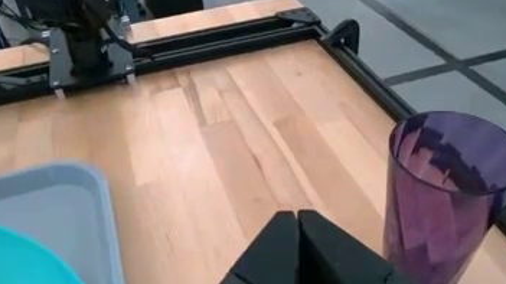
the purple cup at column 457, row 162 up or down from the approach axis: down
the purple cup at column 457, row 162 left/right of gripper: right
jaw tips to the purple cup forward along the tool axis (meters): 0.256
